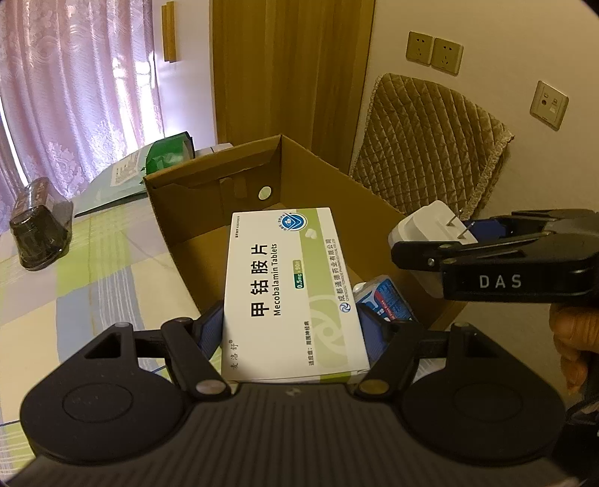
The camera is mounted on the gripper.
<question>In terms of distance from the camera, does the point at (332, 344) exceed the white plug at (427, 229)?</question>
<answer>nope</answer>
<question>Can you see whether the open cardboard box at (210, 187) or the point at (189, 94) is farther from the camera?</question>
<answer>the point at (189, 94)</answer>
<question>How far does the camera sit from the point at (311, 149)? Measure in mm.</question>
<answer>840 mm</answer>
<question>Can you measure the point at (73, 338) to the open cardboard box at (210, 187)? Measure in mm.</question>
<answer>289 mm</answer>
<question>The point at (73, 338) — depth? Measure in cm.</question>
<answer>26.8 cm</answer>
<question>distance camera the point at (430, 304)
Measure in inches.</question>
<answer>9.9 in</answer>
